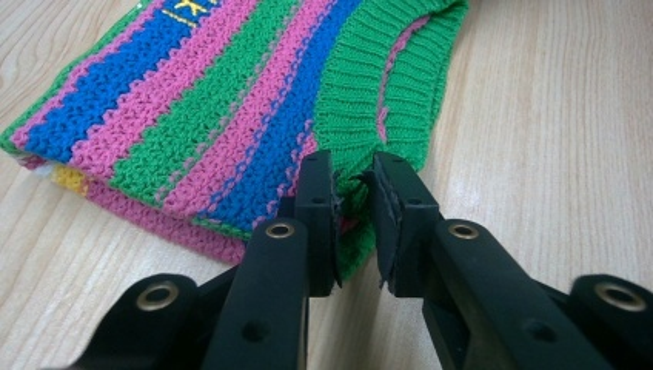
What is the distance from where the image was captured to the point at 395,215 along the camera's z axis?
0.255ft

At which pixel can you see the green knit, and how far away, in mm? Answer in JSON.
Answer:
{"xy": [385, 79], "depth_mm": 133}

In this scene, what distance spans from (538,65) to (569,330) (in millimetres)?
138

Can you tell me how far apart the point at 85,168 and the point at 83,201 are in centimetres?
2.4

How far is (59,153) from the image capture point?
101 millimetres

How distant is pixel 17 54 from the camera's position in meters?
0.156

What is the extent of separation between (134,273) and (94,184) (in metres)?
0.035

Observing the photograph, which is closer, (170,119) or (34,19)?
(170,119)

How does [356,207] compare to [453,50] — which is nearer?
[356,207]

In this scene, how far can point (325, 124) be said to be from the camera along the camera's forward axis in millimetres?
110

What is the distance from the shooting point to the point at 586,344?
1.77 inches

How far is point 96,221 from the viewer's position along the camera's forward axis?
0.378ft

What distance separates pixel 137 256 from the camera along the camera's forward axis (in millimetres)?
110

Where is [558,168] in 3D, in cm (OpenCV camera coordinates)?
(8.6, -0.6, 12.3)

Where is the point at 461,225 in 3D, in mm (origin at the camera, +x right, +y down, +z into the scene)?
(29, 9, 72)

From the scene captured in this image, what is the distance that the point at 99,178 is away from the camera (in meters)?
0.103

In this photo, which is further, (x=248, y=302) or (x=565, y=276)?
(x=565, y=276)

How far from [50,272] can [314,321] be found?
3.45 inches
